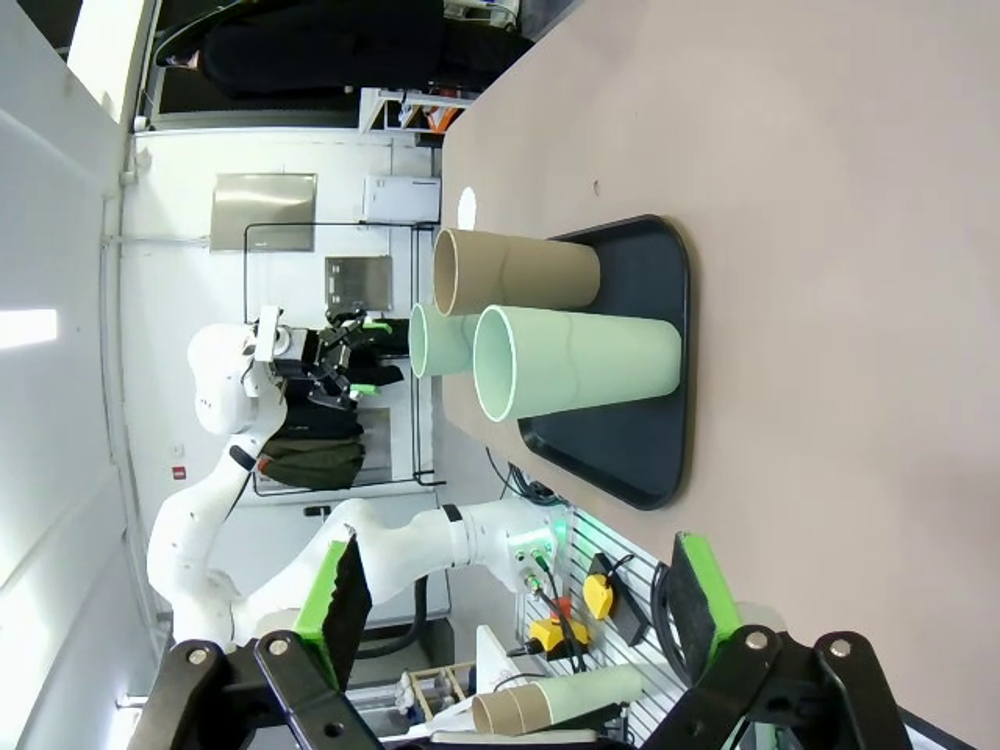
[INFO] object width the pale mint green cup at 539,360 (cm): 7.2
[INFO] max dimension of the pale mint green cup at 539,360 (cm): 16.9
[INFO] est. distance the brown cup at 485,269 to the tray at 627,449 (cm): 21.9
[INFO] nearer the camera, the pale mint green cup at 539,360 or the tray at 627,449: pale mint green cup
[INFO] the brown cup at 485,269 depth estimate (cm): 50.8
